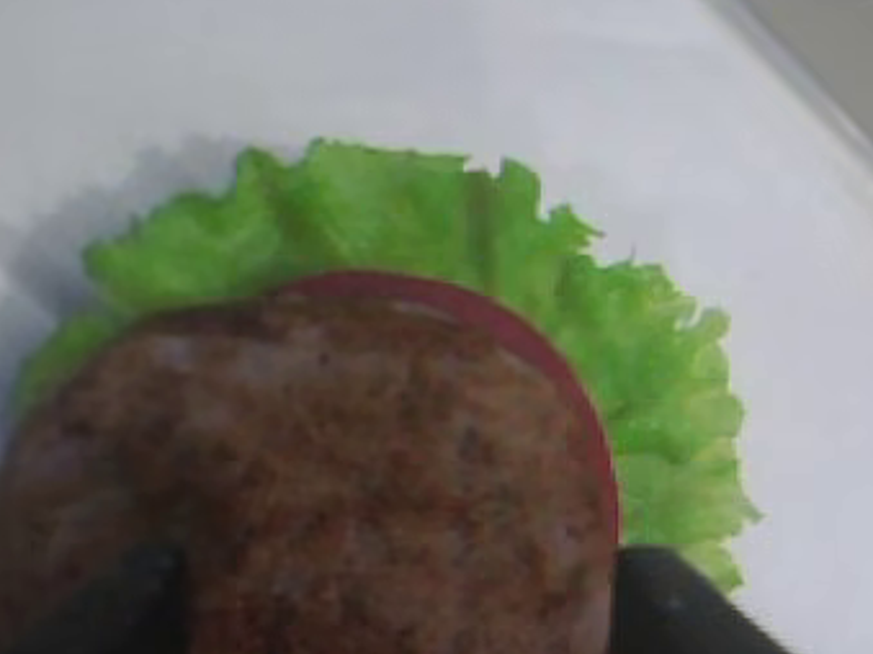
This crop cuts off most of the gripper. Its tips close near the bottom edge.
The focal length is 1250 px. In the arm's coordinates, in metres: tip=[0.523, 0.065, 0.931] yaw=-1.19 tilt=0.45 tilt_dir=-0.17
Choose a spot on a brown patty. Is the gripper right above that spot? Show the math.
Brown patty: pixel (369, 482)
Spot straight below the gripper: (341, 587)
Offset right in the picture ~ 0.003 m
Offset up in the picture ~ 0.013 m
Picture right, in the arm's axes = (cos(yaw), sin(yaw)) = (cos(-1.19), sin(-1.19)) = (0.372, -0.928)
Picture up, in the arm's axes = (-sin(yaw), cos(yaw)) = (0.928, 0.372)
Move = offset right * picture right + offset up * picture up = 0.003 * (0.372, -0.928) + 0.013 * (0.928, 0.372) = (0.013, 0.002) m
Target = tip + move = (0.523, 0.065) + (0.013, 0.002) = (0.536, 0.067) m
Distance to move = sqrt(0.013**2 + 0.002**2) = 0.013 m
Lined up (within 0.02 m)? 0.013 < 0.02, so yes
